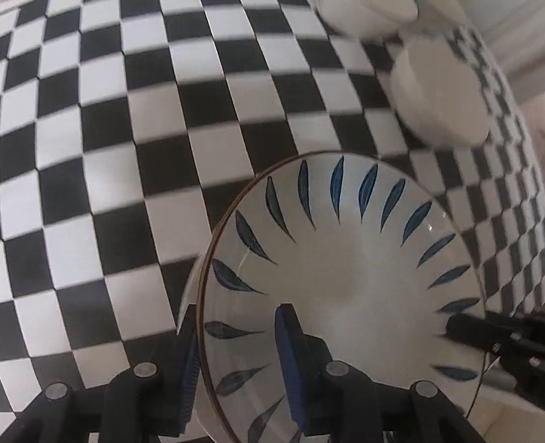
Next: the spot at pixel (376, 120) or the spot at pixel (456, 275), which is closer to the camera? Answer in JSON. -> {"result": "spot at pixel (456, 275)"}
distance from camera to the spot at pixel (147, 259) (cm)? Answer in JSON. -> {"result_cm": 19.6}
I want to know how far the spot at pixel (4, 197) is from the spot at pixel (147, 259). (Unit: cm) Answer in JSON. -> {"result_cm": 13.5}
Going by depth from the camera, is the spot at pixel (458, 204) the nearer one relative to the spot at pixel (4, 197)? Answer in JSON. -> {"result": false}
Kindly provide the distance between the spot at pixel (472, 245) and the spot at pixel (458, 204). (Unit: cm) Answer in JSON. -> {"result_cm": 5.2}
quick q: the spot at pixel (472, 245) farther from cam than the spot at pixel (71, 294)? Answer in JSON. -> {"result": true}
